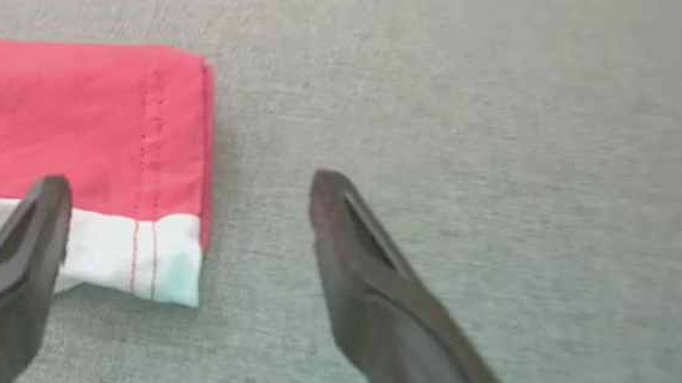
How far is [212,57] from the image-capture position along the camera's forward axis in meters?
0.222

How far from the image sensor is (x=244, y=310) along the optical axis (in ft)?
0.512

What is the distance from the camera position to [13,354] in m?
0.074

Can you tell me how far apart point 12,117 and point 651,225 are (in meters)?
0.185

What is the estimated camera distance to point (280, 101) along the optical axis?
8.27 inches

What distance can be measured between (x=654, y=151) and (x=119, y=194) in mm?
168

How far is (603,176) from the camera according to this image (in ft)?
0.677

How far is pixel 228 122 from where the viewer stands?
20.0 centimetres

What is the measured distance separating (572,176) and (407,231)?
5.8 cm

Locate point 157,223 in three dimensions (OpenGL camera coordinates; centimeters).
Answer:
(-4.8, -0.9, -15.2)

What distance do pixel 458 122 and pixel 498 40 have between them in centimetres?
5.7

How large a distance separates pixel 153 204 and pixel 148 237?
0.011 metres

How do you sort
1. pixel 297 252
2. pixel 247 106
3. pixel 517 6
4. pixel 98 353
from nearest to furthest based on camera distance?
1. pixel 98 353
2. pixel 297 252
3. pixel 247 106
4. pixel 517 6

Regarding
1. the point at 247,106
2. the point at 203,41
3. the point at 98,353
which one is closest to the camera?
the point at 98,353

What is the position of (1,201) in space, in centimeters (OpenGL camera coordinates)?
(-8.6, -0.4, -13.9)

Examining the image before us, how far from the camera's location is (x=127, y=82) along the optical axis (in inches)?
6.62

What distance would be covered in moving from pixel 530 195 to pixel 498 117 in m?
0.034

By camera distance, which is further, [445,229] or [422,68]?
[422,68]

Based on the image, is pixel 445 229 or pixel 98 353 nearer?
pixel 98 353

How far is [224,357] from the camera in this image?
148 mm

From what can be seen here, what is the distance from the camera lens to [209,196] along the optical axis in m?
0.166

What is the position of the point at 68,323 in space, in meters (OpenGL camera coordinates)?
(-0.069, -0.035, -0.145)

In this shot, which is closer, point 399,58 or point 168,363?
point 168,363
